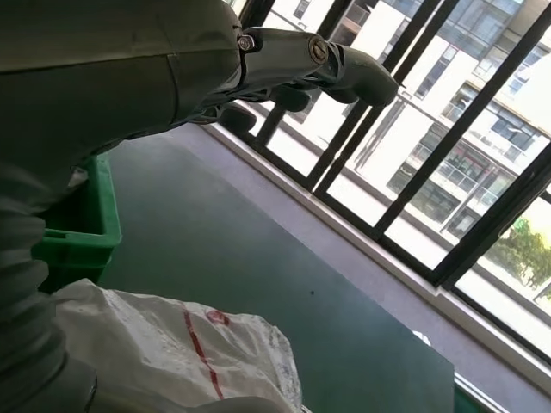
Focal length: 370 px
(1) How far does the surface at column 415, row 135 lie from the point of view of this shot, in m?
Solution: about 1.976 m
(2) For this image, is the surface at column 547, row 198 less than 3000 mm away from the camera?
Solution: yep
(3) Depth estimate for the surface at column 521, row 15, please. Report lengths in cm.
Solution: about 168.0 cm
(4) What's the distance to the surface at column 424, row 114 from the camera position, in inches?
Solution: about 76.4 in
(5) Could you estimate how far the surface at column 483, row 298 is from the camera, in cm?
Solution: about 199.0 cm
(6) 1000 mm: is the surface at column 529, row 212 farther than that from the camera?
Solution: yep
